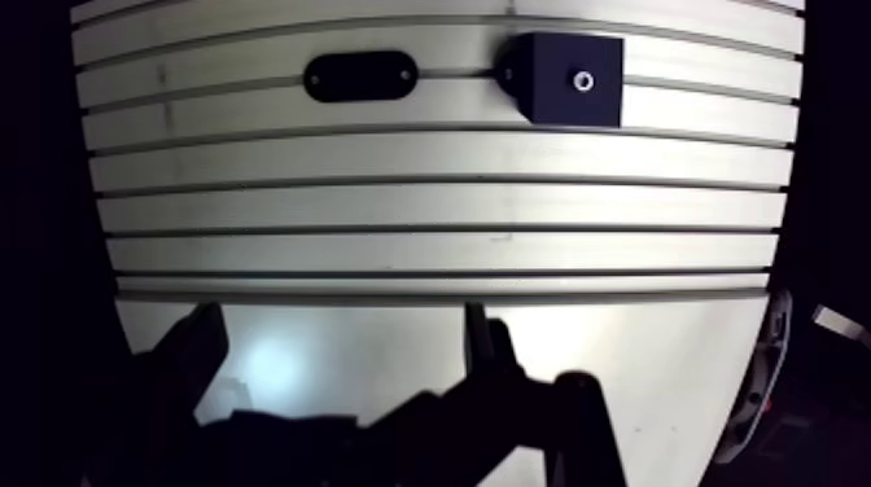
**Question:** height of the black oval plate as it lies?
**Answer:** It stands 2.3 centimeters high.

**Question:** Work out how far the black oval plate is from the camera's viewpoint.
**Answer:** 41.4 centimeters or so.

